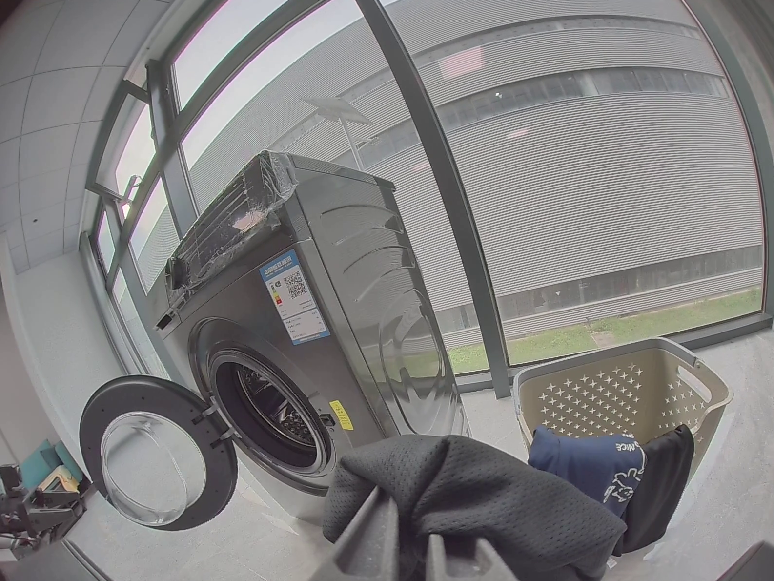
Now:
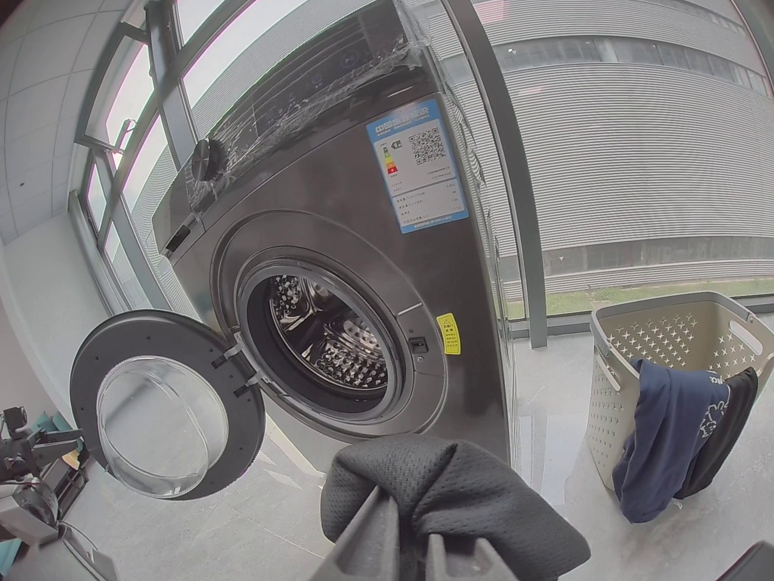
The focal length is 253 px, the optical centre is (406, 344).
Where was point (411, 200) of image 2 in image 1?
[294, 322]
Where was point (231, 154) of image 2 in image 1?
[189, 273]
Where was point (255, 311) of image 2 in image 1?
[224, 381]
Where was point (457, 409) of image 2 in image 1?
hidden
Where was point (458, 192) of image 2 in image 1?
[320, 317]
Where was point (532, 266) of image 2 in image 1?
[486, 322]
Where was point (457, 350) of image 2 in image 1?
[350, 427]
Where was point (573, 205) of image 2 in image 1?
[526, 258]
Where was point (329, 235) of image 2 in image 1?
[255, 339]
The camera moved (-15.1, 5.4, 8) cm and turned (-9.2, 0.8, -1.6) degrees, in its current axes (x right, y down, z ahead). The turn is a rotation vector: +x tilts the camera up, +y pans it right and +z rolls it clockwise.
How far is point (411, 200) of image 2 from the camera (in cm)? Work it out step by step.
In image 1: (294, 322)
Lens distortion: too large to triangulate
Depth ≈ 21.7 cm
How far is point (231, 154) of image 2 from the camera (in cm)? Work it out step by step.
In image 1: (189, 273)
Lens distortion: too large to triangulate
Depth ≈ 22.4 cm
